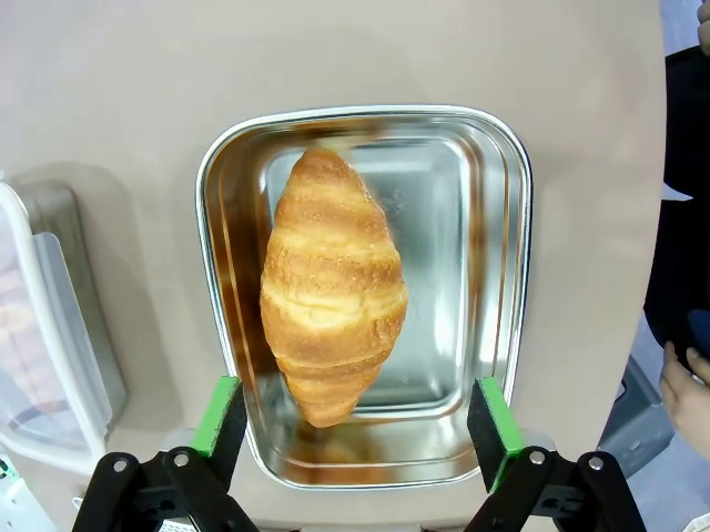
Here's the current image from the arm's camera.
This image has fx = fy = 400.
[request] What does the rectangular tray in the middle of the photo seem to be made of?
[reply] It seems to be made of shiny metal, such as stainless steel.
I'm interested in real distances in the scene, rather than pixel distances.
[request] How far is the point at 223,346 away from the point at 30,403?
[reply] 21.8 cm
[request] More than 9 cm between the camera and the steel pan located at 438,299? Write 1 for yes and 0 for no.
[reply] 1
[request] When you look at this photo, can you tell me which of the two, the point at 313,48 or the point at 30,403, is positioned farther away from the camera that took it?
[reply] The point at 30,403
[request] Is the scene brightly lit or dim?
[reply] Brightly lit
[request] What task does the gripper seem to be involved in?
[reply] It seems to be handling a croissant or the tray it sits in.
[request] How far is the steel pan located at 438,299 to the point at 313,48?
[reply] 14.5 cm
